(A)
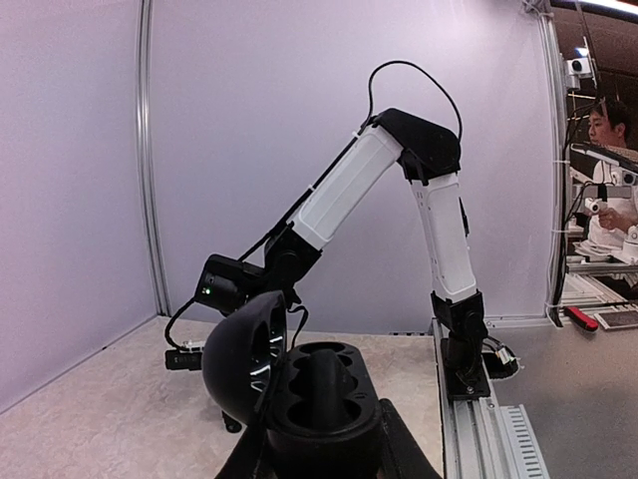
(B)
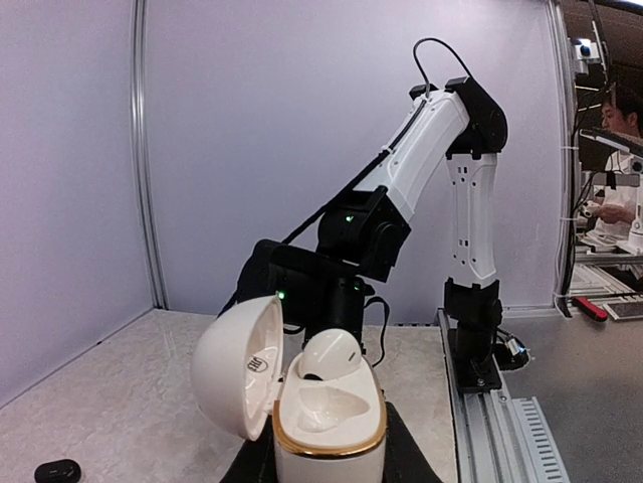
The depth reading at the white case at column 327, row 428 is 64 millimetres.
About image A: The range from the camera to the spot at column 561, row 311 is 694 millimetres.
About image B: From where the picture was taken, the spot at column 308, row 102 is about 730 millimetres away.
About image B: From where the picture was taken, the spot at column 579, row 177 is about 611 millimetres away.
